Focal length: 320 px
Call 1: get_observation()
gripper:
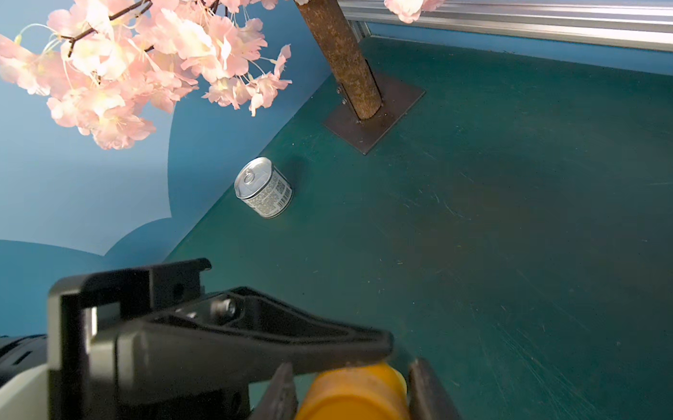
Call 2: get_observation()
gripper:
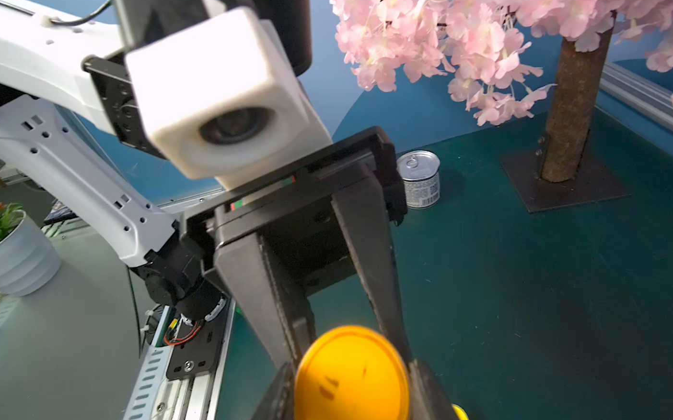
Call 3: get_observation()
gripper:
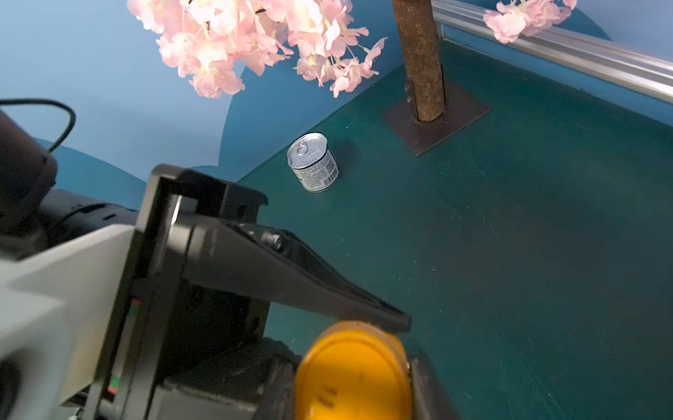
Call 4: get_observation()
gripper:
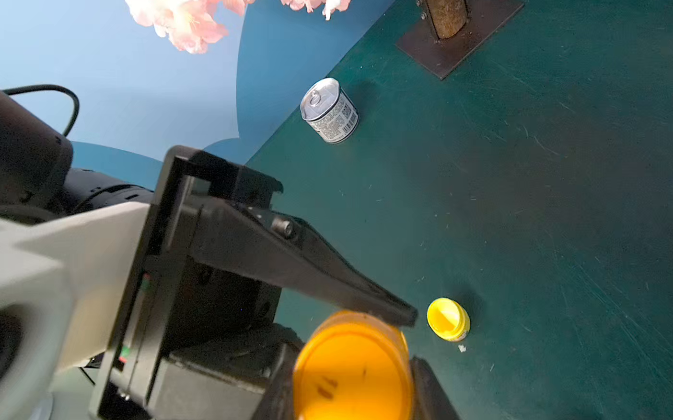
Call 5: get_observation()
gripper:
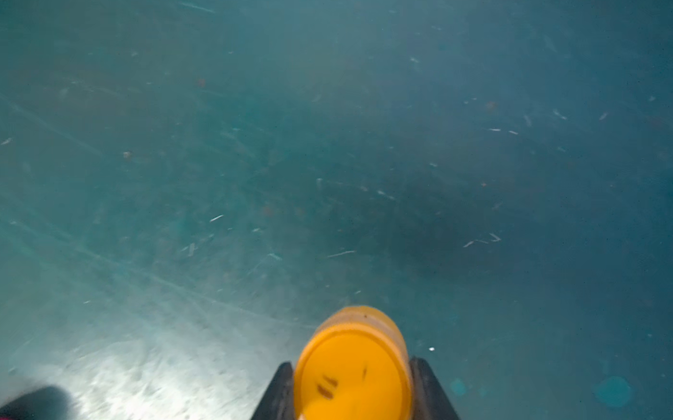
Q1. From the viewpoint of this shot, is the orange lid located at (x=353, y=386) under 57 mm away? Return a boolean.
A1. false

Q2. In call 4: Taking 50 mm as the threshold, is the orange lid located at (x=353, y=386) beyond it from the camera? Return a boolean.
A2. true

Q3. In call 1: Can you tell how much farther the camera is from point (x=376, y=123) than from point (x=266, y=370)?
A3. 446 mm

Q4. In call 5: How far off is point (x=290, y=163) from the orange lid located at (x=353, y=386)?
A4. 126 mm

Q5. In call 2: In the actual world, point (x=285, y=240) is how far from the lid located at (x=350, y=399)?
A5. 77 mm

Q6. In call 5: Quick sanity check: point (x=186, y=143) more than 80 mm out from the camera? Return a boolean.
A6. true

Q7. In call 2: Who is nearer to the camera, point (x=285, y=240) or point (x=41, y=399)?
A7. point (x=285, y=240)

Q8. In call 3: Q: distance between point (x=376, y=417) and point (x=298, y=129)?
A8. 660 mm

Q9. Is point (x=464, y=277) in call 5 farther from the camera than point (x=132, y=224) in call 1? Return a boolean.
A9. false

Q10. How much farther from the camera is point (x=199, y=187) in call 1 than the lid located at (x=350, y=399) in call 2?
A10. 577 mm

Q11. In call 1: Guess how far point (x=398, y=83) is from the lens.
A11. 574 mm

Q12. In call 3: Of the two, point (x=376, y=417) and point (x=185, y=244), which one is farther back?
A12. point (x=185, y=244)

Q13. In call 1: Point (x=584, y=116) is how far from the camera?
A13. 381 mm

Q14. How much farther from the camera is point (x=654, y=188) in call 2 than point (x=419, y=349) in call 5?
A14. 286 mm

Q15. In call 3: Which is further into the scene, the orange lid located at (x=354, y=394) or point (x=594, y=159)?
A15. point (x=594, y=159)

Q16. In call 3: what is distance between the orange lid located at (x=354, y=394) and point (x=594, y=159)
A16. 482 mm

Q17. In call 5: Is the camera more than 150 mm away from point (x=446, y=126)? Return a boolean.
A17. true

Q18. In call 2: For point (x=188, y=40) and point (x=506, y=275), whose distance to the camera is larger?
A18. point (x=506, y=275)

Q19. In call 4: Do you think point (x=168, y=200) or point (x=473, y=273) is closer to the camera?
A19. point (x=168, y=200)

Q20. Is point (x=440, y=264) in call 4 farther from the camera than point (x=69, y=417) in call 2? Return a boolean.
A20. false

